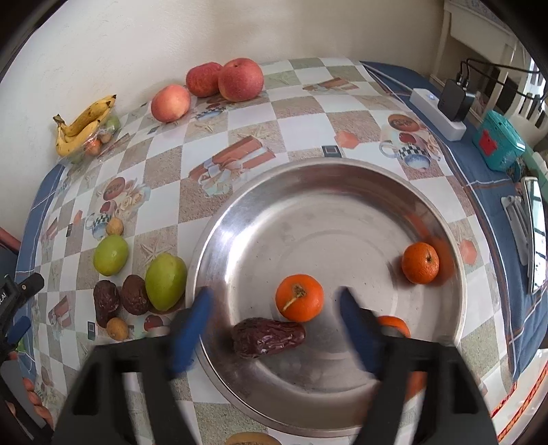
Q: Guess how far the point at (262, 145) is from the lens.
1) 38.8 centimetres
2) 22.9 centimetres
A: 2) 22.9 centimetres
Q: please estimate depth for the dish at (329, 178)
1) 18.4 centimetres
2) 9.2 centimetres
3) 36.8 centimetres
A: 1) 18.4 centimetres
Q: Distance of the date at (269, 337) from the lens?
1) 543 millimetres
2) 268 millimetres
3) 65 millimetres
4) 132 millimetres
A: 4) 132 millimetres
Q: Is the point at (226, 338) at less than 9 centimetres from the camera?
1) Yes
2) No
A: 2) No
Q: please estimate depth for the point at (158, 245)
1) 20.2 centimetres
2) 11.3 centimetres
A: 1) 20.2 centimetres
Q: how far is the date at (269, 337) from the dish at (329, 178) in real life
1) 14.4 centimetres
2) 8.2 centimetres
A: 1) 14.4 centimetres
